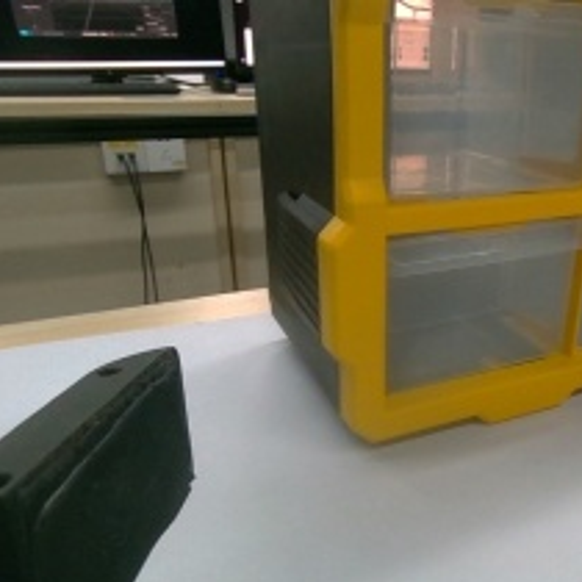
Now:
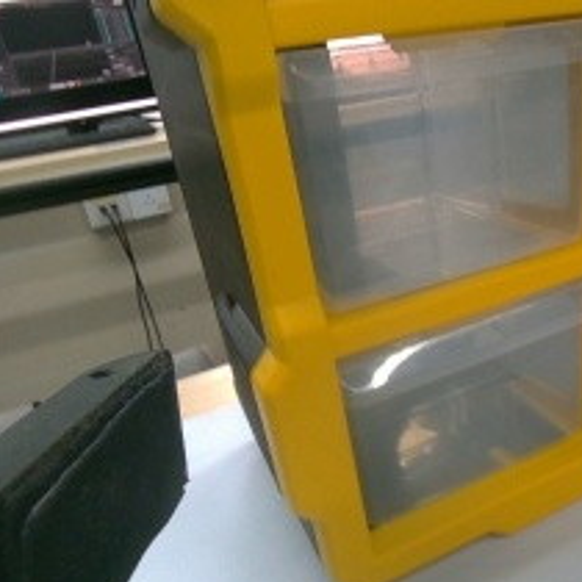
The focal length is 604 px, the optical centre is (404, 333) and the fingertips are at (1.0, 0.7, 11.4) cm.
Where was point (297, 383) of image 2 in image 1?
[357, 243]
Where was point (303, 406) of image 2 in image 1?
[358, 261]
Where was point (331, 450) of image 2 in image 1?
[370, 307]
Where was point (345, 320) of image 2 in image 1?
[398, 205]
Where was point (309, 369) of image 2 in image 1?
[367, 235]
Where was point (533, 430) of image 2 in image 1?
[519, 349]
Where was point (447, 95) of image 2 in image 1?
[495, 52]
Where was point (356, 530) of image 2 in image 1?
[375, 386]
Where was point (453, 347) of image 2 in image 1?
[472, 249]
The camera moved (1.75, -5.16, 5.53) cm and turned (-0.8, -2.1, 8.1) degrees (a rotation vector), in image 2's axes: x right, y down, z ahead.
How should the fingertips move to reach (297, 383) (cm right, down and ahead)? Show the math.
Same point in image 1: (357, 243)
Lens distortion: small
With the camera's turn undone = (357, 243) rotated by (0.8, 2.1, -8.1) degrees = (366, 241)
Disparity in y = 241 - 383 = -142 px
Pixels from centre = 241 - 333 = -92 px
Depth = (focal length × move down - pixels from centre × move ahead) / disparity = (604 × (-5.16) - (-92) × 5.53) / (-142) = (-3116.64 - (-508.76)) / (-142) = -2607.88 / (-142) = 18.4 cm
Right of the camera = (x - centre x) × depth / focal length = (297 - 404) × 18.4 / 604 = -3.3 cm
Down from the camera = (y - centre y) × depth / focal length = (383 - 333) × 18.4 / 604 = 1.5 cm
From the fingertips = (right, down, depth) - fingertips = (-3.3, 1.5, 18.4) - (1.0, 0.7, 11.4) = (-4.3, 0.8, 7.0) cm
Would closing now pinch that exact spot? no
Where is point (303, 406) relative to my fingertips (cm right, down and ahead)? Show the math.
Same point in image 1: (358, 261)
Lens distortion: small
With the camera's turn undone = (358, 261) rotated by (0.8, 2.1, -8.1) degrees = (370, 258)
Disparity in y = 258 - 406 = -148 px
Pixels from centre = 258 - 333 = -75 px
Depth = (focal length × move down - pixels from centre × move ahead) / disparity = (604 × (-5.16) - (-75) × 5.53) / (-148) = (-3116.64 - (-414.75)) / (-148) = -2701.89 / (-148) = 18.3 cm
Right of the camera = (x - centre x) × depth / focal length = (303 - 404) × 18.3 / 604 = -3.1 cm
Down from the camera = (y - centre y) × depth / focal length = (406 - 333) × 18.3 / 604 = 2.2 cm
From the fingertips = (right, down, depth) - fingertips = (-3.1, 2.2, 18.3) - (1.0, 0.7, 11.4) = (-4.1, 1.5, 6.9) cm
Would closing now pinch that exact spot? no
